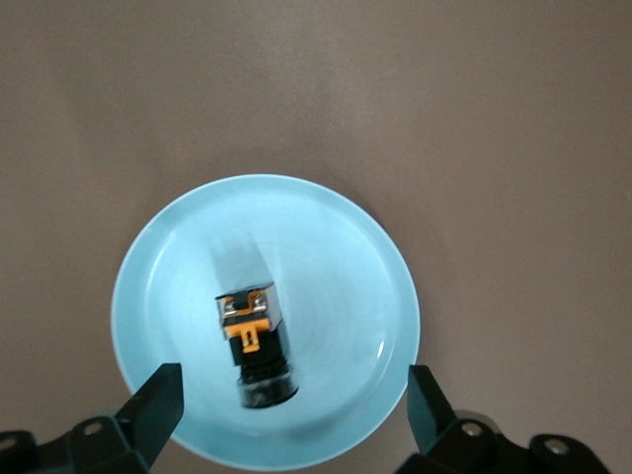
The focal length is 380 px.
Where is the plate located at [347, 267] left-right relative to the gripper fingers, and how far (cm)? right 2.8
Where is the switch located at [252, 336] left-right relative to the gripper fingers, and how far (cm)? left 2.7
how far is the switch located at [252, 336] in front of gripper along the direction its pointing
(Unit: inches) 1.9
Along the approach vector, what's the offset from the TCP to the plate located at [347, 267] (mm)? 79
